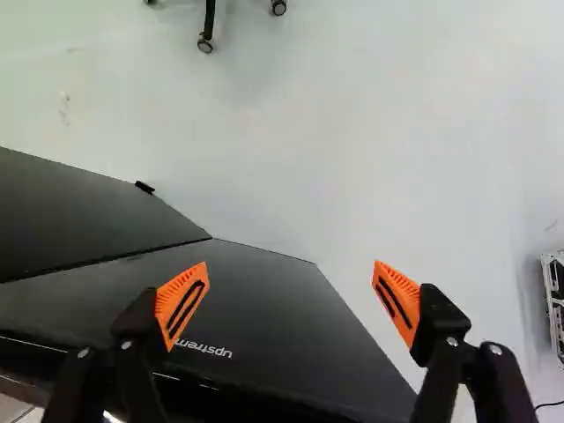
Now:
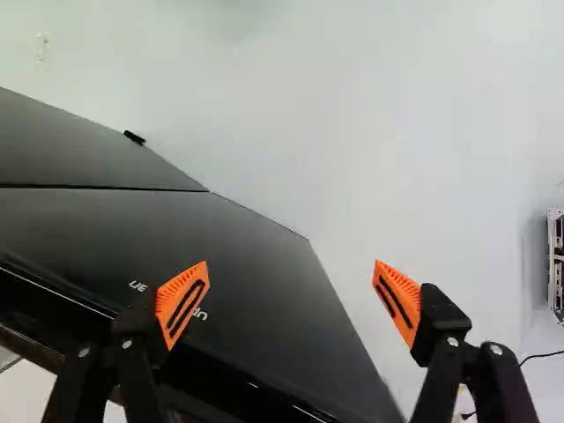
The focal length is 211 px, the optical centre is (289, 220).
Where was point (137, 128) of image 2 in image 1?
[147, 177]
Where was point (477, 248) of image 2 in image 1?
[475, 292]
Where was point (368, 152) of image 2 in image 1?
[363, 201]
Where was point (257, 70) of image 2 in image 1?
[261, 128]
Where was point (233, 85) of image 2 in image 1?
[239, 141]
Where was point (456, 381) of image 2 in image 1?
on the gripper
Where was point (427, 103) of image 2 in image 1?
[416, 157]
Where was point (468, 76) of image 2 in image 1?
[452, 132]
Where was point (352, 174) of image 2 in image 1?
[348, 221]
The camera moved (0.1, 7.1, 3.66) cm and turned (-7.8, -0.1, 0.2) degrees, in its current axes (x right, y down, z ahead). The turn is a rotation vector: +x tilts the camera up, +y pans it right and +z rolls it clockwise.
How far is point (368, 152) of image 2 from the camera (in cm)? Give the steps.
In image 1: (363, 201)
Lens distortion: small
Without the rotation = (363, 201) rotated by (7.8, 0.1, -0.2) degrees = (365, 171)
Parallax in y = 171 - 152 = 19 px
Pixels from centre = 171 - 220 = -49 px
Depth = (focal length * move down - pixels from centre * move ahead) / parallax = (211 * 7.1 - (-49) * 3.66) / 19 = (1498.1 - (-179.34)) / 19 = 1677.44 / 19 = 88.3 cm
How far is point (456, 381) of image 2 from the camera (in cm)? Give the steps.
In image 1: it moves with the camera, so can't triangulate
Depth by eye ~ 8.7 cm
